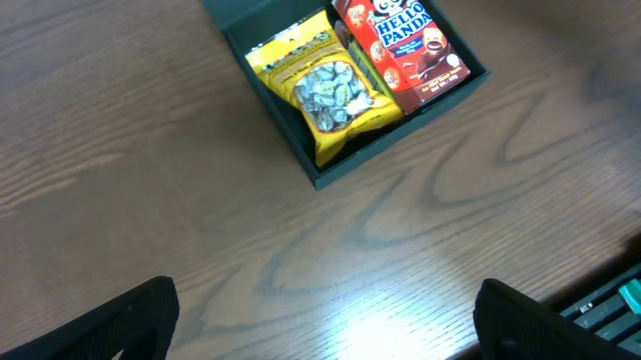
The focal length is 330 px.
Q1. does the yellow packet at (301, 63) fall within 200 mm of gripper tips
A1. no

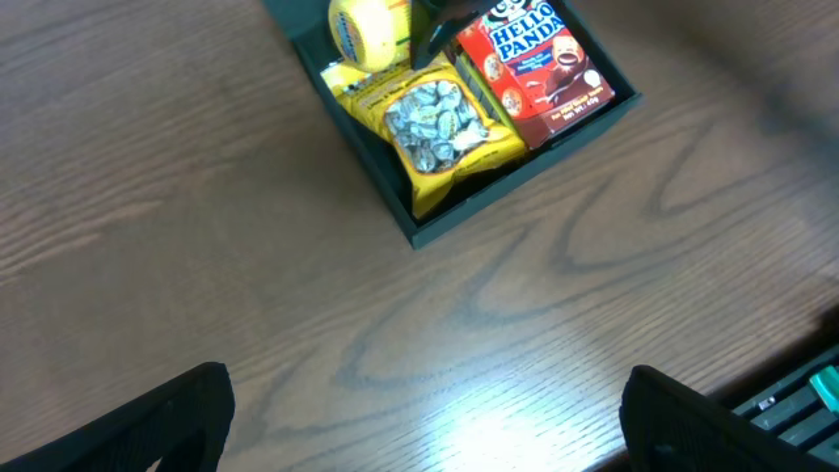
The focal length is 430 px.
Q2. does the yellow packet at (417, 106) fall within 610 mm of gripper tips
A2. yes

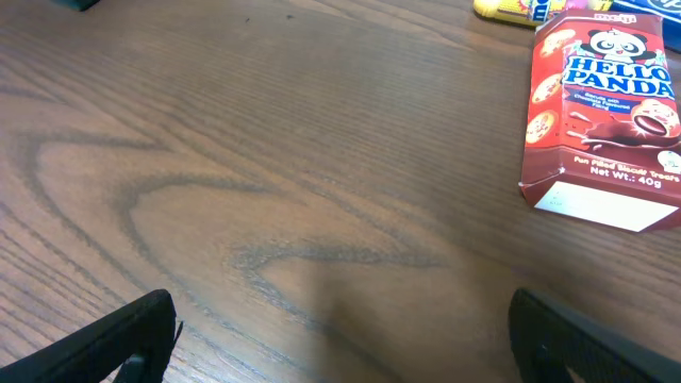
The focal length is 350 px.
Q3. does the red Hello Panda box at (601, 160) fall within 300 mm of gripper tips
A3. yes

